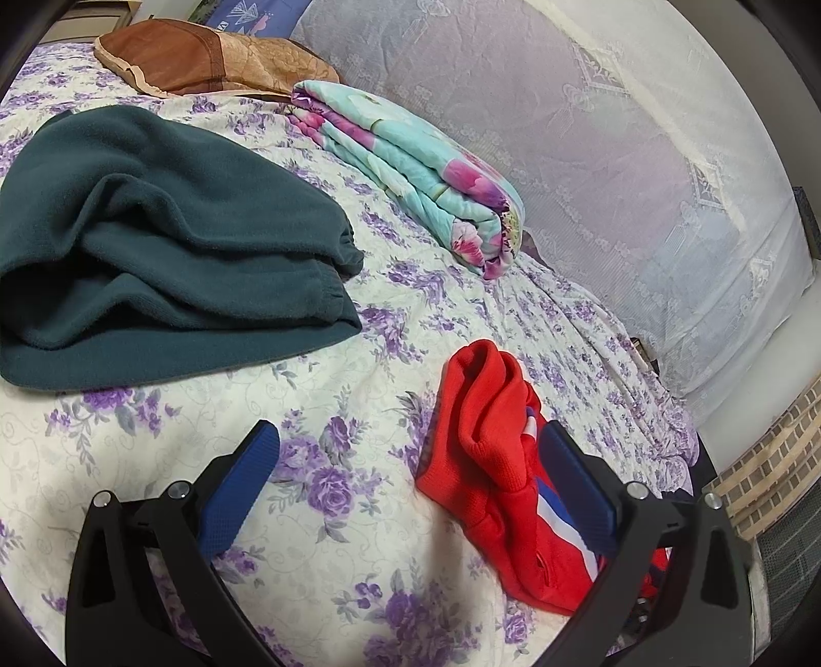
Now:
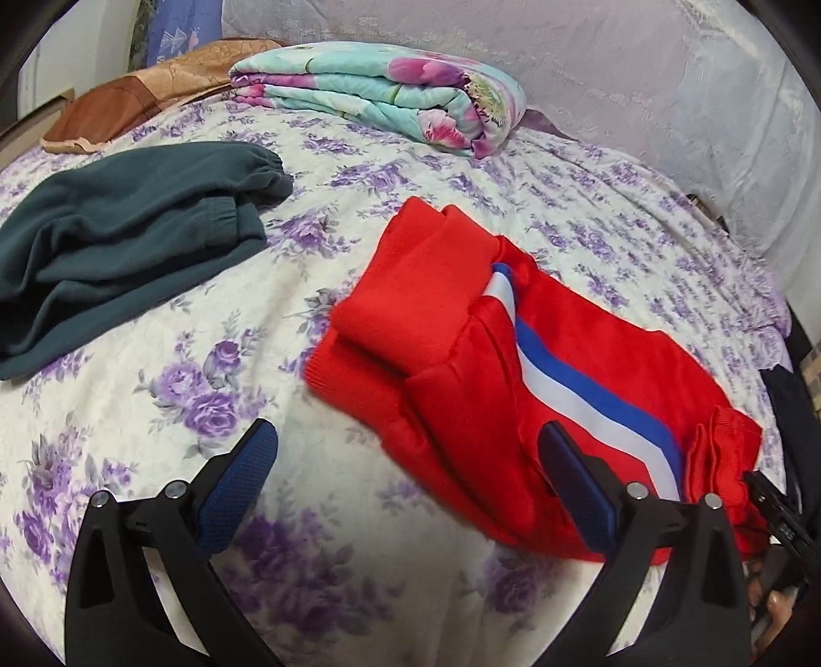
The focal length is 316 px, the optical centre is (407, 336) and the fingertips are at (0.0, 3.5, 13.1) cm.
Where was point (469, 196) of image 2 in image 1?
[489, 326]
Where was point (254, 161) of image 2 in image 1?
[345, 229]
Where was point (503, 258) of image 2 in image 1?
[530, 402]
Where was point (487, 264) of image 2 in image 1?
[524, 407]
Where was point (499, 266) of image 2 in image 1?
[530, 409]
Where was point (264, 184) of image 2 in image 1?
[355, 262]
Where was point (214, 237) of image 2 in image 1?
[323, 312]
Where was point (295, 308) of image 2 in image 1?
[391, 404]
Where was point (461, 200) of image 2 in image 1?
[484, 329]
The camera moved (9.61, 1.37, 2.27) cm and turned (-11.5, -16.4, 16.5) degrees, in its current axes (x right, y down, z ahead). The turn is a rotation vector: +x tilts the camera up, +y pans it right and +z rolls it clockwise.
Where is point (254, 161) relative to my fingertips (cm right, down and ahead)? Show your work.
Same point in image 1: (345, 229)
Lens distortion: too large to triangulate
Estimated depth ≈ 17.5 cm
Right of the camera ≈ -10.6 cm
Down from the camera ≈ -12.1 cm
From the fingertips = (right, down, depth) - fingertips = (-10.6, -12.1, 17.5) - (0.0, 3.5, 13.1) = (-10.6, -15.6, 4.4) cm
Would closing now pinch that exact spot? no
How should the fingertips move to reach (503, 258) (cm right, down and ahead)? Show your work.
Same point in image 1: (530, 402)
Lens distortion: small
Without the rotation = (530, 402) rotated by (11.5, 16.4, -16.5) degrees = (655, 286)
Disparity in x = 655 - 503 = 152 px
Pixels from centre = 655 - 407 = 248 px
Depth = (focal length × move right - pixels from centre × move ahead) / disparity = (316 × 9.61 - 248 × 2.27) / 152 = (3036.76 - 562.96) / 152 = 2473.8 / 152 = 16.3 cm
Right of the camera ≈ 5.3 cm
Down from the camera ≈ -4.2 cm
From the fingertips = (right, down, depth) - fingertips = (5.3, -4.2, 16.3) - (0.0, 3.5, 13.1) = (5.3, -7.7, 3.2) cm
Would closing now pinch that exact spot? no
